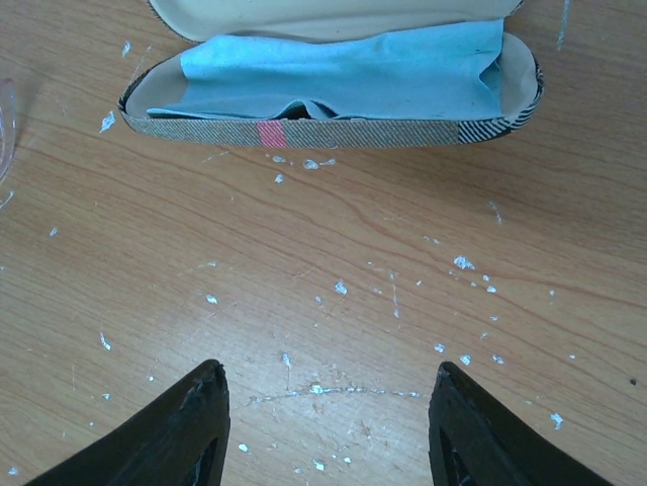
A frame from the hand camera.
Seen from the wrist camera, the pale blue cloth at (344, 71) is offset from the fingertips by 0.006 metres right.
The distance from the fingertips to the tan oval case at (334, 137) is 0.079 metres.
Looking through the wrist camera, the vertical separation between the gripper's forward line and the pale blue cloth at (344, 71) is 0.059 metres up.
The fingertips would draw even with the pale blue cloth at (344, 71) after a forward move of 0.112 metres.
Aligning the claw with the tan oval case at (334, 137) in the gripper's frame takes 0.001 metres right and 0.042 metres up.
